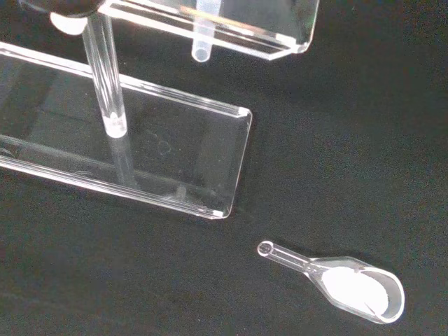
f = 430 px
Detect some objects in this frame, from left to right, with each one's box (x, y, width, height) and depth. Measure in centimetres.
- clear plastic tray: [0, 43, 252, 175]; 33.4 cm
- clear plastic tube: [83, 13, 44, 125]; 22.0 cm
- clear plastic tray: [99, 0, 220, 60]; 15.6 cm
- clear plastic tube: [192, 0, 29, 62]; 22.4 cm
- clear plastic scoop: [258, 241, 147, 83]; 30.7 cm
- clear plastic tube: [258, 241, 53, 34]; 31.2 cm

